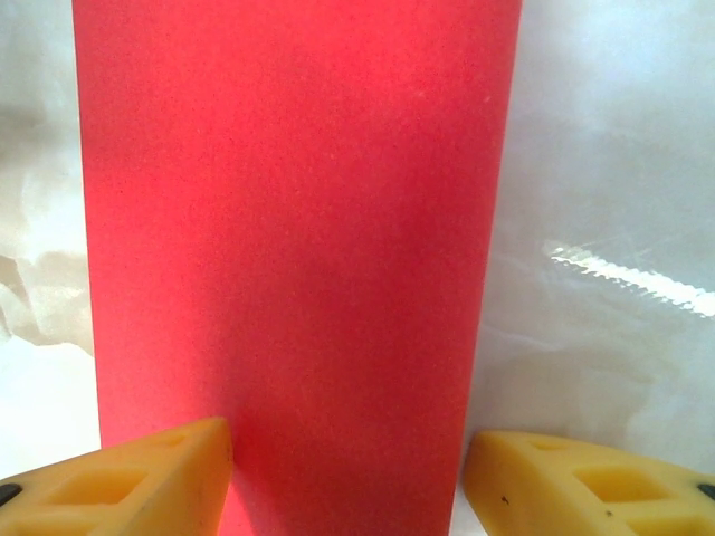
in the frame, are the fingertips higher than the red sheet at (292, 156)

nope

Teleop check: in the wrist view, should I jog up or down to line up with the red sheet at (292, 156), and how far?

up by 5.8 cm

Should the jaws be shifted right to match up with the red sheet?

nope

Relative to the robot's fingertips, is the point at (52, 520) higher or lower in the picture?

lower

